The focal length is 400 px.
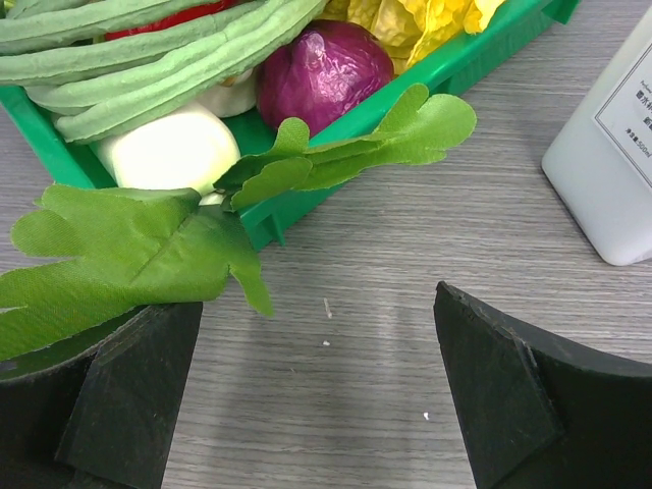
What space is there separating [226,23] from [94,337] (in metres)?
0.141

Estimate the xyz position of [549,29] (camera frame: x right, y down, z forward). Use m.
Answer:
(0.159, -0.155, 0.282)

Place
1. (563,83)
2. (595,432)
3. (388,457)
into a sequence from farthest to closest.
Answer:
(563,83) → (388,457) → (595,432)

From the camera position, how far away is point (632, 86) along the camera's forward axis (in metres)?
0.159

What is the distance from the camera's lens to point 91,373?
7.7 centimetres

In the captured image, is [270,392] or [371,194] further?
[371,194]

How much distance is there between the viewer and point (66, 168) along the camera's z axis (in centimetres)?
16.6

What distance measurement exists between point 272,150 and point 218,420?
128 millimetres

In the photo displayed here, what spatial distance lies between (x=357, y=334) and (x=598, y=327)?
116mm

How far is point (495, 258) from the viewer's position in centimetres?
20.8

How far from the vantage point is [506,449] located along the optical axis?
9.5 centimetres

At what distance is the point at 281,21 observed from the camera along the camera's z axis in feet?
0.546

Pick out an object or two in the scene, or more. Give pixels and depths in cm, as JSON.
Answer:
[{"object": "tray", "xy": [449, 61], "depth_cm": 18.4}, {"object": "bottle", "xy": [610, 153], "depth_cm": 17.8}]

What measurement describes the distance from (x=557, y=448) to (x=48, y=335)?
4.32 inches

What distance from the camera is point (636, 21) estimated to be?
0.281 m

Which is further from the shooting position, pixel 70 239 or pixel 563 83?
pixel 563 83

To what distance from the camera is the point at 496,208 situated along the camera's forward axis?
22.1 centimetres

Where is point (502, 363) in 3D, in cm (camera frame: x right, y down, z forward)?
(4.3, 2.9, 9.7)
